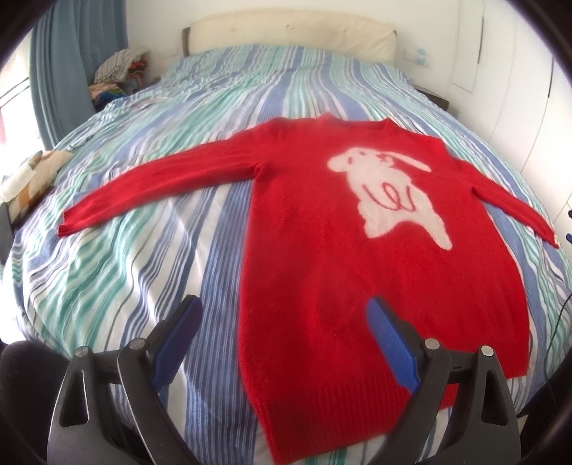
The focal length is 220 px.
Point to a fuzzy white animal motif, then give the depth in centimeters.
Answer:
[389,189], 25.2 centimeters

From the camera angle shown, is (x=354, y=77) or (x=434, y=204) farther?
(x=354, y=77)

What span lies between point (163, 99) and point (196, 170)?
69.3 cm

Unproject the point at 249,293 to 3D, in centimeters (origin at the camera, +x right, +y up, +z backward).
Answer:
(-2.6, -4.4, -16.4)

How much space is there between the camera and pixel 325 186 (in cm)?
25.3

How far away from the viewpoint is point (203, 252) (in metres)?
0.191

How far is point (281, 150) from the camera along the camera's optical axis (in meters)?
0.311

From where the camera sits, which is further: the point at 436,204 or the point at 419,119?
the point at 419,119

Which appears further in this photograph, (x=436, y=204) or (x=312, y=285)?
(x=436, y=204)

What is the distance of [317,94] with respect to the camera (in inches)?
21.82

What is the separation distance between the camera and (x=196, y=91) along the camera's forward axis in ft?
2.238

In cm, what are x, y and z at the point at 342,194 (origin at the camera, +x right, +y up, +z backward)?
(6.8, 4.8, -24.3)

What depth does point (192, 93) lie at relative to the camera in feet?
2.162

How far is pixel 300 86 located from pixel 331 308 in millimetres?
828

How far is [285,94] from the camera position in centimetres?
56.1

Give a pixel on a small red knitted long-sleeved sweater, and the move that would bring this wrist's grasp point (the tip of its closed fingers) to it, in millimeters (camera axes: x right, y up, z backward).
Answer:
[357,268], offset (64, 8, -47)

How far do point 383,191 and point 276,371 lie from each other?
228mm

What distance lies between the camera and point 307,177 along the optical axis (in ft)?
0.866

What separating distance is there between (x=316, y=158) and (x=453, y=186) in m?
0.228
